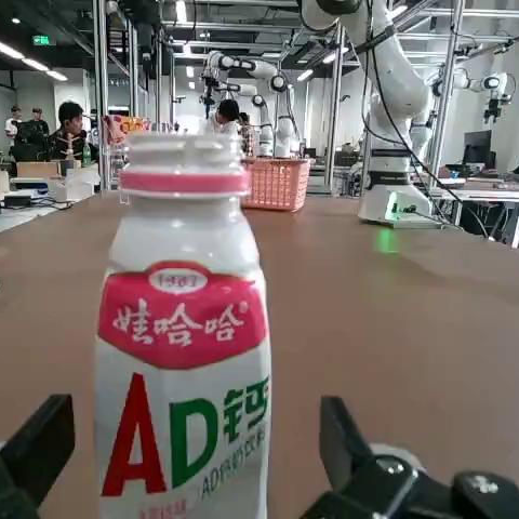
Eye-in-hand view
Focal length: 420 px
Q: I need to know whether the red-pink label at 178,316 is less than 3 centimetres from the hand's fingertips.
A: No.
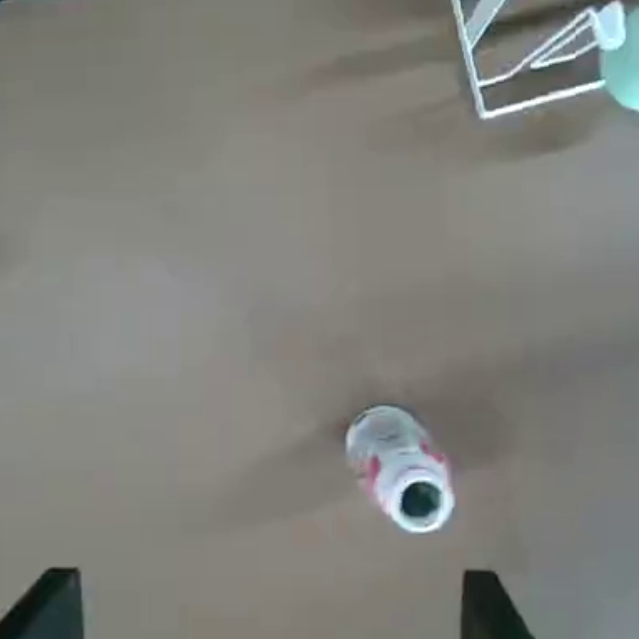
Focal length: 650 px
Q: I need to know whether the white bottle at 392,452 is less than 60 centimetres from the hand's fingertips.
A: Yes.
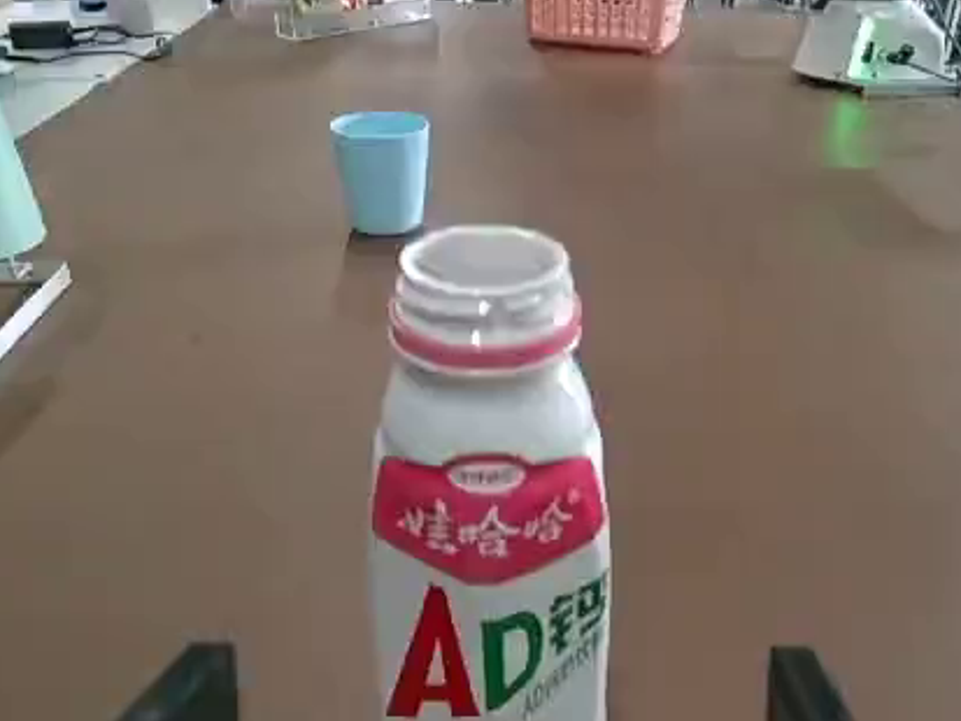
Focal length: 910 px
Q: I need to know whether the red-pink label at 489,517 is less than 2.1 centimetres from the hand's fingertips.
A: No.
